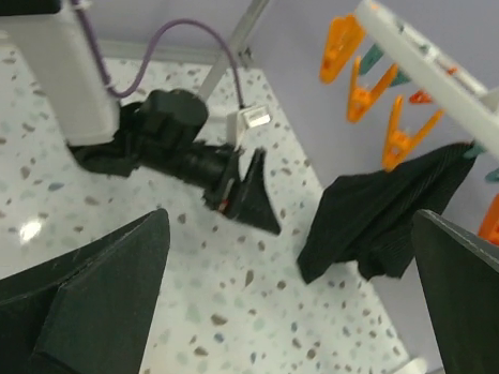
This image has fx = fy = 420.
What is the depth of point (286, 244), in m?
0.776
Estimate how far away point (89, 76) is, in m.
0.405
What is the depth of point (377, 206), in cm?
65.0
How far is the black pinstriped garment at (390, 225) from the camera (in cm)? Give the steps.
True span ≈ 16.6 cm
Opposite edges: (375, 173), (404, 271)
Apparent span = √((404 - 375)² + (271 - 173)²) = 102 px
Depth = focal length × true span / apparent span = 420 × 16.6 / 102 = 68.4 cm
